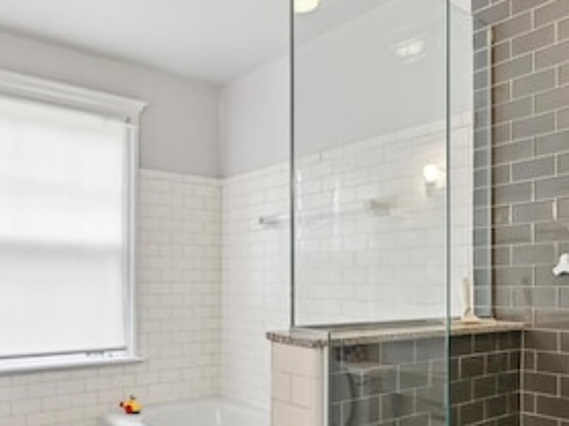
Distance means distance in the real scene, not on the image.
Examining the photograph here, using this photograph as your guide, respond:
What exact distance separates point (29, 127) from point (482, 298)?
2551 millimetres

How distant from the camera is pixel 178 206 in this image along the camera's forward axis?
357 cm

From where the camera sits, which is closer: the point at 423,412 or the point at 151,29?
the point at 423,412

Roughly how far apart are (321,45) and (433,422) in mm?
1290

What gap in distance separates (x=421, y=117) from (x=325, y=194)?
0.41 m

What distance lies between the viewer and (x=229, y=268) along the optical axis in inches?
143

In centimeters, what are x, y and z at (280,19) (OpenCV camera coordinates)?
(-4, -103, 305)

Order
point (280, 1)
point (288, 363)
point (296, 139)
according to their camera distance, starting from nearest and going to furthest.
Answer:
point (288, 363) → point (296, 139) → point (280, 1)

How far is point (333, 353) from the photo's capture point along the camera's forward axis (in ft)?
4.68

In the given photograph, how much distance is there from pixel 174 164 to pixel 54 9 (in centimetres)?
118

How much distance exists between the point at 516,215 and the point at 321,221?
897mm

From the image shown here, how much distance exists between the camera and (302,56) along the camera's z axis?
1.91 m

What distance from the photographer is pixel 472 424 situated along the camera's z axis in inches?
75.7

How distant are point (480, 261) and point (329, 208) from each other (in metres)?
0.82

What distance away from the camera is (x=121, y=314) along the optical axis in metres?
3.24

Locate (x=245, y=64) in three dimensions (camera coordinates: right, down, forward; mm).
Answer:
(-274, -940, 3570)

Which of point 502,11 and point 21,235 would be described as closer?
point 502,11

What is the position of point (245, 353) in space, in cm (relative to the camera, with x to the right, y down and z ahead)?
(-27, 95, 342)

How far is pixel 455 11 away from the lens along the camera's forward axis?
96.0 inches

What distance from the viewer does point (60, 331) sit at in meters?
2.99

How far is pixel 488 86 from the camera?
2424 mm

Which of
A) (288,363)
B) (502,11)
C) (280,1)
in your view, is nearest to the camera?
(288,363)

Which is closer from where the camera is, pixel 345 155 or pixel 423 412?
pixel 423 412
